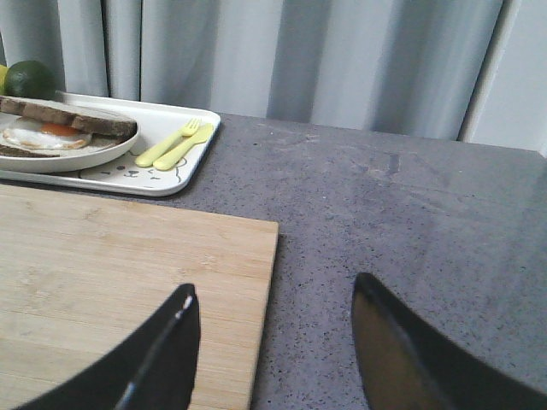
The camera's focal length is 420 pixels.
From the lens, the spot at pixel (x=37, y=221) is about 377 millimetres away.
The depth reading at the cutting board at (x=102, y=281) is 322 millimetres.
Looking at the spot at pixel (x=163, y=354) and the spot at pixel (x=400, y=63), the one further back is the spot at pixel (x=400, y=63).
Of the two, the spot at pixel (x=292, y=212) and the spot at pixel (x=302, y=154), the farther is the spot at pixel (x=302, y=154).
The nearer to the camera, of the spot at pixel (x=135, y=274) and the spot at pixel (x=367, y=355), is the spot at pixel (x=367, y=355).
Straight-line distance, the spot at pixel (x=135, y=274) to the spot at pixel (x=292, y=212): 190 millimetres.
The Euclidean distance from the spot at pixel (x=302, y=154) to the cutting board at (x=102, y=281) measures 353 millimetres.
